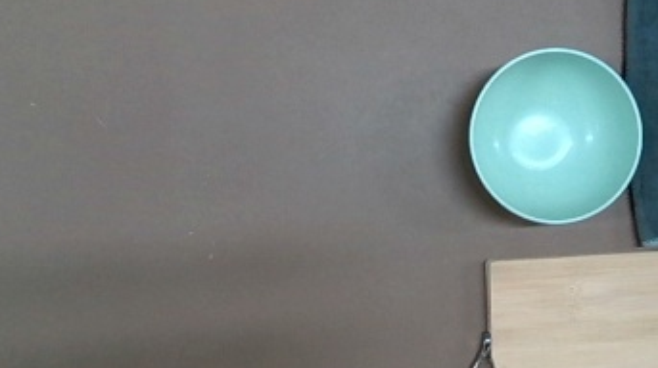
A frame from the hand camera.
Quick check: is the mint green bowl at (x=553, y=117) less than 9.2 inches wide? Answer yes or no. yes
To sit in the horizontal centre of the image, should the mint green bowl at (x=553, y=117) move right or left? left
